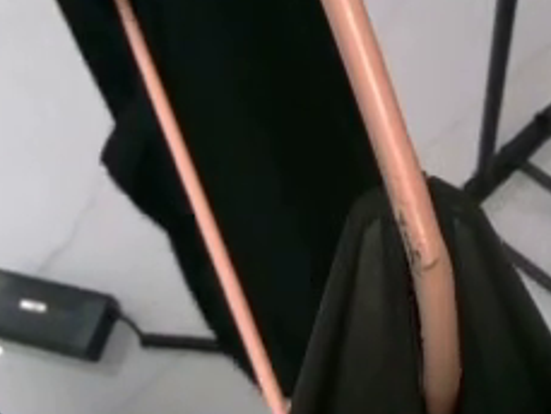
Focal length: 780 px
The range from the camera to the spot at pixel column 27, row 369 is 115.9cm.
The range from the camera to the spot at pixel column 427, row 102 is 130.9cm.
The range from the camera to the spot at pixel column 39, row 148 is 134.0cm.
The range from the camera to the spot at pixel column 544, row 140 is 124.2cm.
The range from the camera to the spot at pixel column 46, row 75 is 141.2cm.
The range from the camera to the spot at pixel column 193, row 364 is 113.1cm.
